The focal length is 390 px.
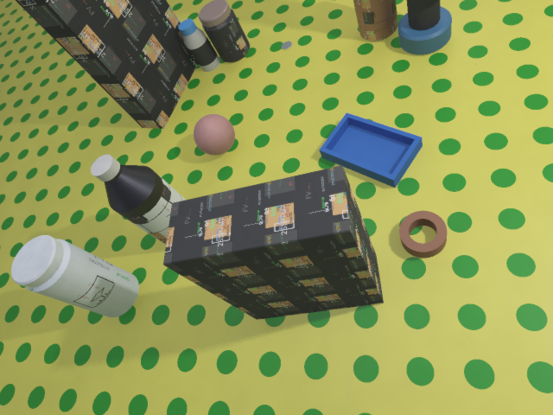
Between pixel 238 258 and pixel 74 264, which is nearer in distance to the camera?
pixel 238 258

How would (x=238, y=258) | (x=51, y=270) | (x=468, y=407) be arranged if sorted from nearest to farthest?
(x=238, y=258)
(x=468, y=407)
(x=51, y=270)

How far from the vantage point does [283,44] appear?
735 millimetres

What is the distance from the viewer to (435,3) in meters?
0.547

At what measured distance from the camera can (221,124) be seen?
0.608m

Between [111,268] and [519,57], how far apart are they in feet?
2.118

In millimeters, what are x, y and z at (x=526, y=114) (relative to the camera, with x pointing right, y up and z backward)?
(330, 122, -489)

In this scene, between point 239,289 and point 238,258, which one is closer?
point 238,258

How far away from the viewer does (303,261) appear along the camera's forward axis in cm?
32.9

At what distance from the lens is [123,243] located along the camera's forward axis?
0.636 metres

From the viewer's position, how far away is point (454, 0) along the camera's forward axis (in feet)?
2.086

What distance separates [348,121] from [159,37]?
38.6 centimetres

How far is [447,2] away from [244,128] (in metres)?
0.407

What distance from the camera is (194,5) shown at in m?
0.926

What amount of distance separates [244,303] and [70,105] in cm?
72.1

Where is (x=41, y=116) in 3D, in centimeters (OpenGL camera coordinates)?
(-53.8, 20.8, -92.1)

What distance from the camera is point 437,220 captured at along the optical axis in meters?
0.446

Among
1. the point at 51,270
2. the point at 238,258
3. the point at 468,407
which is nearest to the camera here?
the point at 238,258

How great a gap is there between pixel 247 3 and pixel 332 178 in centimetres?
69.6

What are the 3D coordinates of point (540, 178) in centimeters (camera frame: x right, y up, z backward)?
(31.7, 3.4, -44.4)

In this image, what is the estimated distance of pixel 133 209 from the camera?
48.9 centimetres

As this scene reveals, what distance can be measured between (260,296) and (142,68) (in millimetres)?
480
